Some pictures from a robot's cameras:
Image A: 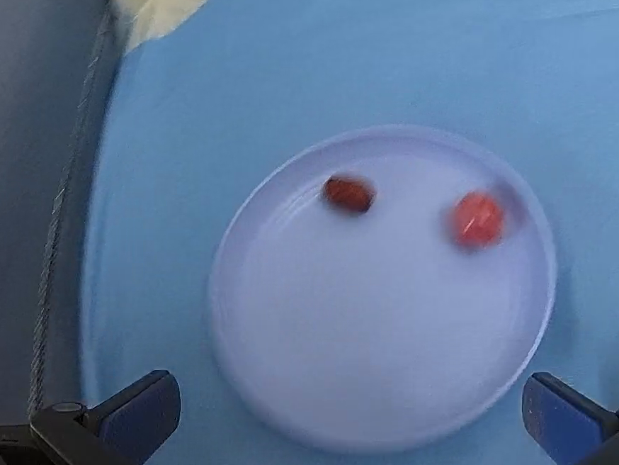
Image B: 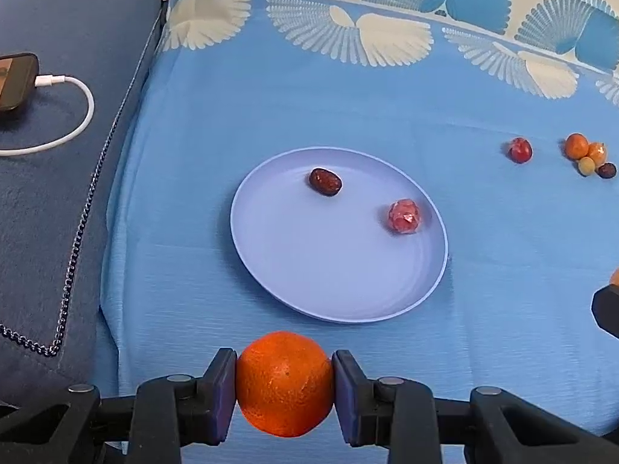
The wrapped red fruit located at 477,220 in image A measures 3.2 centimeters across.
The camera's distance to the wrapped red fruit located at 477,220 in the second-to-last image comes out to 29.1 centimeters.
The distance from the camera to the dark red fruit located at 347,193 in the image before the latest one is 32.6 centimeters.
